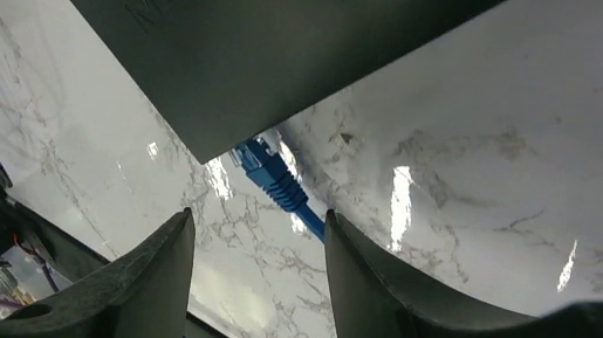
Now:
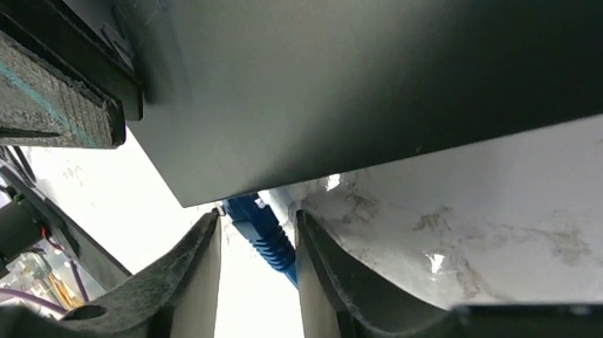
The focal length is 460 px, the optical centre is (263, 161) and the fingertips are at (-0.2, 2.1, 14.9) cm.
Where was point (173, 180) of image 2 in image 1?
[189, 134]
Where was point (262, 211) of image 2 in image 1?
[273, 158]
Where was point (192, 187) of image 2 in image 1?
[210, 137]
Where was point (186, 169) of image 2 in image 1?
[204, 117]
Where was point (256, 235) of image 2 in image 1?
[269, 179]
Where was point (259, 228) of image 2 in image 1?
[271, 172]
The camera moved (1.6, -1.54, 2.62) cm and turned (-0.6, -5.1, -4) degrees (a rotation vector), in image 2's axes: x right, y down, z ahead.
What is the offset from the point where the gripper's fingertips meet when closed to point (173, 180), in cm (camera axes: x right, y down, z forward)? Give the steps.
Match in image 1: (189, 134)
Lens distortion: small
Corrected for the turn = (189, 134) rotated by (0.6, 5.1, 4) degrees = (233, 126)
Disparity in x = 233 − 173 = 60 px
Pixels from centre = 233 − 263 = -30 px
Depth = (focal length × move right − pixels from centre × move ahead) ÷ disparity = (460 × 1.6 − (-30) × 2.62) ÷ 60 = (736 − (-78.6)) ÷ 60 = 814.6 ÷ 60 = 13.6 cm
Right of the camera = (x − centre x) × depth ÷ focal length = (173 − 263) × 13.6 ÷ 460 = -2.7 cm
Down from the camera = (y − centre y) × depth ÷ focal length = (180 − 161) × 13.6 ÷ 460 = 0.6 cm
Offset = (right, down, depth) − fingertips = (-2.7, 0.6, 13.6) − (-0.2, 2.1, 14.9) = (-2.5, -1.5, -1.3) cm
Between the fingers? no
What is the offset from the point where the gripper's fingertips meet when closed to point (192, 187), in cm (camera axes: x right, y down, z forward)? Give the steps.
Match in image 1: (210, 137)
Lens distortion: small
Corrected for the turn = (210, 137) rotated by (0.6, 5.1, 4) degrees = (253, 130)
Disparity in x = 253 − 192 = 61 px
Pixels from centre = 253 − 263 = -10 px
Depth = (focal length × move right − pixels from centre × move ahead) ÷ disparity = (460 × 1.6 − (-10) × 2.62) ÷ 61 = (736 − (-26.2)) ÷ 61 = 762.2 ÷ 61 = 12.5 cm
Right of the camera = (x − centre x) × depth ÷ focal length = (192 − 263) × 12.5 ÷ 460 = -1.9 cm
Down from the camera = (y − centre y) × depth ÷ focal length = (187 − 161) × 12.5 ÷ 460 = 0.7 cm
Offset = (right, down, depth) − fingertips = (-1.9, 0.7, 12.5) − (-0.2, 2.1, 14.9) = (-1.7, -1.4, -2.4) cm
Between the fingers? no
